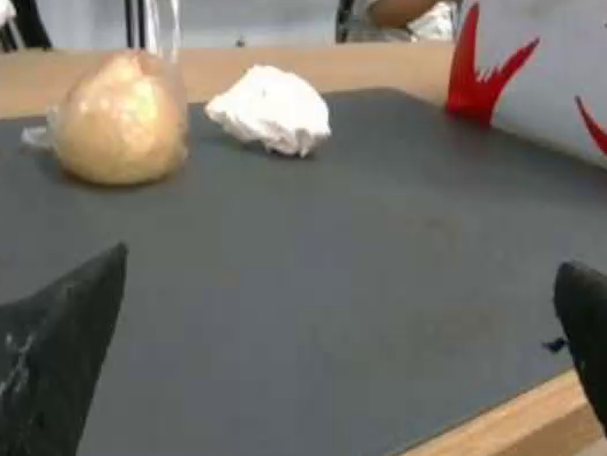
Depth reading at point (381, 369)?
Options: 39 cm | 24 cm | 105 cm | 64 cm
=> 24 cm
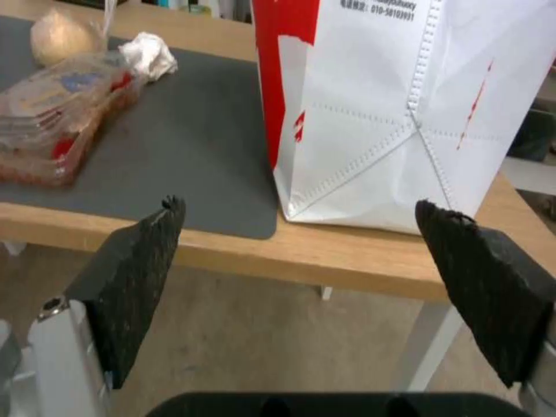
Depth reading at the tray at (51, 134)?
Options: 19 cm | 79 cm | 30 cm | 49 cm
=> 30 cm
